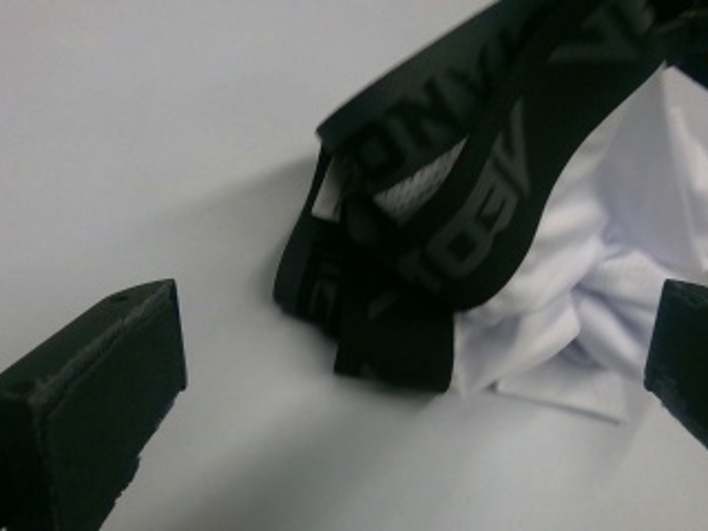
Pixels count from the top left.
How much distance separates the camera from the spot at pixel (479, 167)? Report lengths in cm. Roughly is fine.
It's 12 cm away.
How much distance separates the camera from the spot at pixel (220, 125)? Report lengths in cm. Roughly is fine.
It's 21 cm away.
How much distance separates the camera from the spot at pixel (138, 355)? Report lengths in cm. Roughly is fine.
It's 7 cm away.
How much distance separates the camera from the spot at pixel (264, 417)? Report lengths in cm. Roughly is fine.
It's 14 cm away.
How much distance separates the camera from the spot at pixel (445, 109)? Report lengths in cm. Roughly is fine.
It's 14 cm away.
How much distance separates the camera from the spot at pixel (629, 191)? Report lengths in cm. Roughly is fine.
It's 16 cm away.
